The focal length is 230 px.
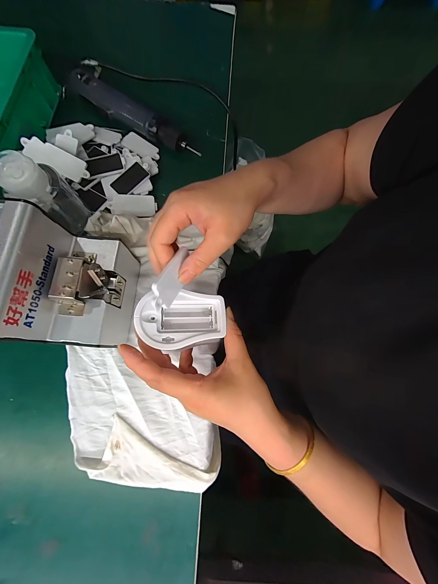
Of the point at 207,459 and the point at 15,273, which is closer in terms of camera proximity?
the point at 15,273

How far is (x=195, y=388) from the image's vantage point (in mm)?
200

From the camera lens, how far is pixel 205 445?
292 mm

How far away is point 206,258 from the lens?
216 mm

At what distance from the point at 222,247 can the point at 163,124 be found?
0.30m

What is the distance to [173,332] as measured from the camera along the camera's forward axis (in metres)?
0.23

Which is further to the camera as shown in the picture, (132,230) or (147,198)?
(147,198)

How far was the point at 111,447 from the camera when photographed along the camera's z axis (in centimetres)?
28.4

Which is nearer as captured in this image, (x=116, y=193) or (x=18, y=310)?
(x=18, y=310)

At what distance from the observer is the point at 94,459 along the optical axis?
0.28 metres

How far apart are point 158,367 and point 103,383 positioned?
15.4 centimetres

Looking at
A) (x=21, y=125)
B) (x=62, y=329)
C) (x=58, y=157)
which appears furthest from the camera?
(x=21, y=125)

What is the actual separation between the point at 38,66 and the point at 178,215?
0.42 metres

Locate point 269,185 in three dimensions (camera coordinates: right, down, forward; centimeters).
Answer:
(5.1, -10.7, 23.0)

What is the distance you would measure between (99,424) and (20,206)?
26.4cm

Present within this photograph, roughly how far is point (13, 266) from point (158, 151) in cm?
30.0

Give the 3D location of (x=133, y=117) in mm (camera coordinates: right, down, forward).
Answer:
(-142, -292, 382)

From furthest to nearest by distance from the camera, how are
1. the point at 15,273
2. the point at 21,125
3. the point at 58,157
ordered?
the point at 21,125 → the point at 58,157 → the point at 15,273

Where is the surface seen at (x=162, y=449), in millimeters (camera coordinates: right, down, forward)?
(-71, 198, 287)

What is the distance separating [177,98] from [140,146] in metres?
0.14

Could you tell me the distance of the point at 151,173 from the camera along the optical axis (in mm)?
373

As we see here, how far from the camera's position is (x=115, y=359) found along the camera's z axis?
30.9cm

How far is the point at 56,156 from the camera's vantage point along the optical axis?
0.33m
